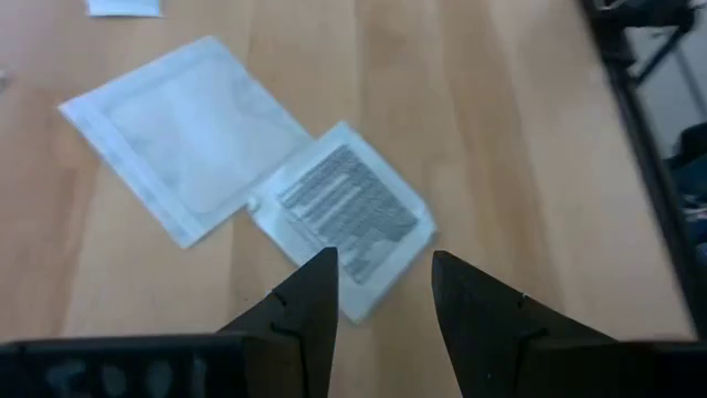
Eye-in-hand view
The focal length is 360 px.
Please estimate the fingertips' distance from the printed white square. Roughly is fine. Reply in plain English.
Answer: Around 1in, I'd say.
